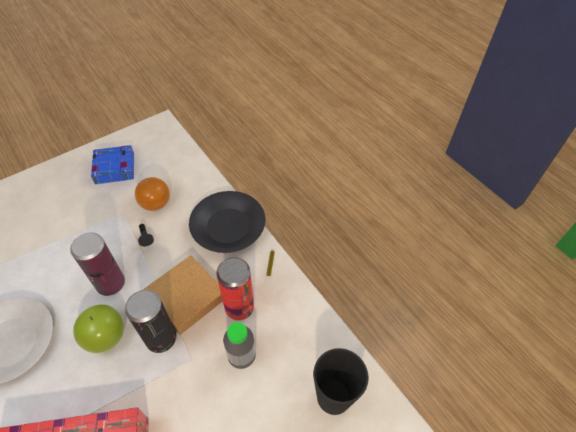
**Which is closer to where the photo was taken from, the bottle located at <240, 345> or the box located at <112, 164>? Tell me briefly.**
The bottle sits closer.

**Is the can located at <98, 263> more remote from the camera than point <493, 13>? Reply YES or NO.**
NO.

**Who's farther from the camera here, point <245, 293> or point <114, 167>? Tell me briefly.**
The more distant is point <114, 167>.

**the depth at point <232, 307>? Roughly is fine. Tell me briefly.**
78 cm.

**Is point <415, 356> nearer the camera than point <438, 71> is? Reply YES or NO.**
YES.

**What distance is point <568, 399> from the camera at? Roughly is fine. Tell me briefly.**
I'd say 137 cm.

